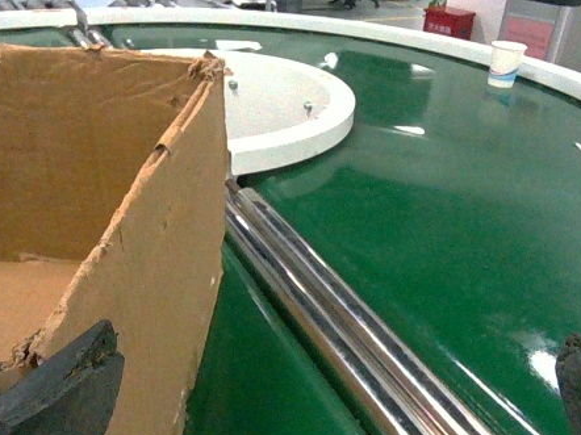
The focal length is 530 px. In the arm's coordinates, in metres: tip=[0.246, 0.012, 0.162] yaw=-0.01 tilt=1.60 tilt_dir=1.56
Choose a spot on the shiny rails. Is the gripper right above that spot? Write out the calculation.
Shiny rails: at (387, 368)
Going straight down, the gripper lands: below the picture
Gap right in the picture ≈ 0.074 m
Gap up in the picture ≈ 0.236 m
Picture right, in the arm's axes = (cos(yaw), sin(yaw)) = (cos(-0.01), sin(-0.01)) = (1.000, -0.010)
Picture up, in the arm's axes = (-sin(yaw), cos(yaw)) = (0.010, 1.000)
Move = gap right × picture right + gap up × picture up = 0.074 × (1.000, -0.010) + 0.236 × (0.010, 1.000) = (0.076, 0.235) m
Target = tip + move = (0.246, 0.012) + (0.076, 0.235) = (0.322, 0.247) m
Distance to move = √(0.076² + 0.235²) = 0.247 m
Lined up (within 0.02 m)? 0.247 ≥ 0.02, so no
